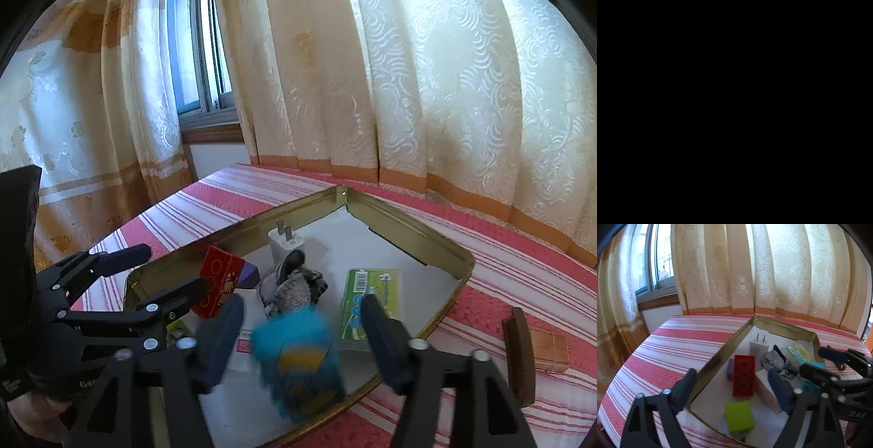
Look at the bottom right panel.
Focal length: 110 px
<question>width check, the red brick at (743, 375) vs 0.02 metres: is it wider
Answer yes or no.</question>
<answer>yes</answer>
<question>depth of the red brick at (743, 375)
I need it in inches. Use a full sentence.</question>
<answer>From the lens, the red brick at (743, 375) is about 5.9 inches away.</answer>
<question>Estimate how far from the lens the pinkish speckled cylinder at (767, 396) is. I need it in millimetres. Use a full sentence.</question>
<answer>The distance between the lens and the pinkish speckled cylinder at (767, 396) is 133 millimetres.</answer>
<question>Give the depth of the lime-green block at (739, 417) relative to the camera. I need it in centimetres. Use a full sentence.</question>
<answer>Relative to the camera, the lime-green block at (739, 417) sits at a depth of 10.1 centimetres.</answer>
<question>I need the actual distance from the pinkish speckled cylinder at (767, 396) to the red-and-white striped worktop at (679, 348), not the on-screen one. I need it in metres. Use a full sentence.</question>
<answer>The red-and-white striped worktop at (679, 348) lies at a distance from the pinkish speckled cylinder at (767, 396) of about 0.242 metres.</answer>
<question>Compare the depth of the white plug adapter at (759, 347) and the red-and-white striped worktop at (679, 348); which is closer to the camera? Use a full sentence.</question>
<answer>In the depth comparison of the white plug adapter at (759, 347) and the red-and-white striped worktop at (679, 348), the closer one is the white plug adapter.</answer>
